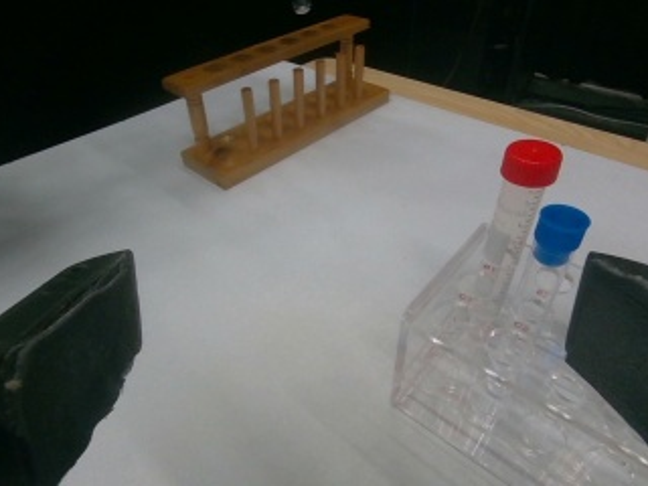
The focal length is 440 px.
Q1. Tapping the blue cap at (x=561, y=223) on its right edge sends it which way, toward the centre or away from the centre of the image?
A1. Toward the centre.

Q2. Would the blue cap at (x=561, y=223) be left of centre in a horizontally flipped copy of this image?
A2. Yes.

